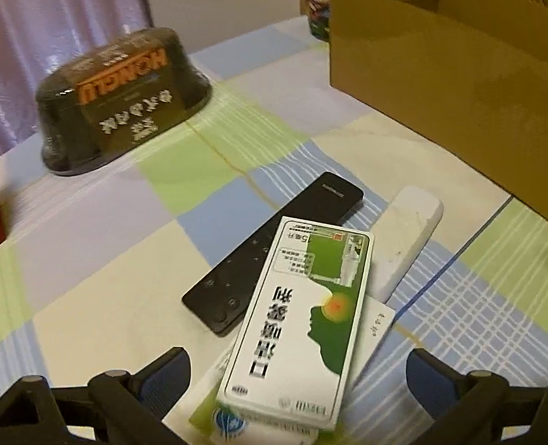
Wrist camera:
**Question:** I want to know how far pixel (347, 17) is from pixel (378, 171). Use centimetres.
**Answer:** They're about 16.4 cm apart.

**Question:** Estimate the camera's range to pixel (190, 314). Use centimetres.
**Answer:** Its depth is about 24.8 cm.

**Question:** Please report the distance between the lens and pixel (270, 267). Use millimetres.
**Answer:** Roughly 203 mm from the viewpoint.

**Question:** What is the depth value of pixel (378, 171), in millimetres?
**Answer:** That's 326 mm.

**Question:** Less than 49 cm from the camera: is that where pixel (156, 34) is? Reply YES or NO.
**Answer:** YES

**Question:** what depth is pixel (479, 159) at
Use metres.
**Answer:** 0.310 m.

